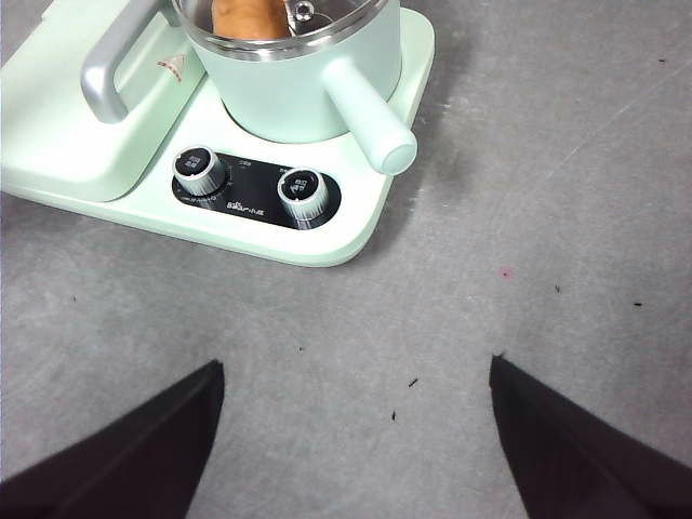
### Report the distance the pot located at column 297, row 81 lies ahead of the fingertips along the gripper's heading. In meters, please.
~0.236 m

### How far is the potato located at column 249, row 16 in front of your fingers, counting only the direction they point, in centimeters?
~26.5 cm

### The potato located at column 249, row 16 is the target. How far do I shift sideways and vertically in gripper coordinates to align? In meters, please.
left: 0.072 m, up: 0.105 m

